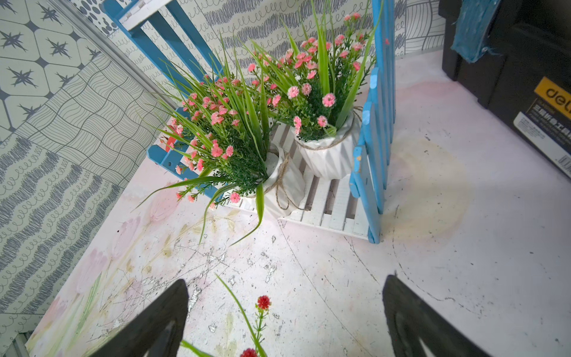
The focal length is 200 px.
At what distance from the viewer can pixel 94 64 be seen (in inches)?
23.85

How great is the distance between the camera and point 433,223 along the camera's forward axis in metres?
0.240

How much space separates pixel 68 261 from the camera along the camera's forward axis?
56.8cm

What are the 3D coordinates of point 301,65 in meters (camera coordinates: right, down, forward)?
(0.019, -0.105, 0.206)

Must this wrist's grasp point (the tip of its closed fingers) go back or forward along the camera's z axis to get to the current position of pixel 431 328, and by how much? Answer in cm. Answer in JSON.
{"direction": "back", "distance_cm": 3.0}

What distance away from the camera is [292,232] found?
1.029ft

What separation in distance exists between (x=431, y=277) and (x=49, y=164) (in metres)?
0.845

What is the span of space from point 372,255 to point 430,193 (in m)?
0.106

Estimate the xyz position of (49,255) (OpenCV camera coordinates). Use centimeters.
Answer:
(-62.3, 20.2, 53.4)

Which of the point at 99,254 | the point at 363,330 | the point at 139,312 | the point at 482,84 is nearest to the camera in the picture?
the point at 363,330

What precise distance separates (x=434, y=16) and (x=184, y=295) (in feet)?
1.697

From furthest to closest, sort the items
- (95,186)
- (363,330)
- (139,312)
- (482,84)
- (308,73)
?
(95,186) → (139,312) → (482,84) → (363,330) → (308,73)

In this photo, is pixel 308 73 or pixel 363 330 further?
pixel 363 330

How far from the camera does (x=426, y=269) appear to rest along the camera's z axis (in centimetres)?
22.1

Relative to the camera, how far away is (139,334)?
6.8cm

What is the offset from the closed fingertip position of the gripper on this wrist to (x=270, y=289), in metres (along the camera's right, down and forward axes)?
(-0.018, 0.101, 0.190)

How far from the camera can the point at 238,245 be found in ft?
1.135

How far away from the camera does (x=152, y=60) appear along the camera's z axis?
28.0 cm

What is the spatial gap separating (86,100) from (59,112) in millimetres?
72

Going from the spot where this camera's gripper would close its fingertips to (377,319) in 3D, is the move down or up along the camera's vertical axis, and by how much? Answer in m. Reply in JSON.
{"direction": "down", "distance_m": 0.097}

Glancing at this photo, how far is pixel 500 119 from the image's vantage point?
26.3 centimetres

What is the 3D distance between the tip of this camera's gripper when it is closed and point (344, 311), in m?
0.186

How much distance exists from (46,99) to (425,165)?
86.9 centimetres

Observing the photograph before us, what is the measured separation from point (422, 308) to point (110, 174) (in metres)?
0.830

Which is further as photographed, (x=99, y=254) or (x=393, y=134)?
(x=99, y=254)

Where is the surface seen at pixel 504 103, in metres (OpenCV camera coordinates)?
(0.269, -0.081, 0.242)

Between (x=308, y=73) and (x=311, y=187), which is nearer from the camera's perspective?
(x=308, y=73)
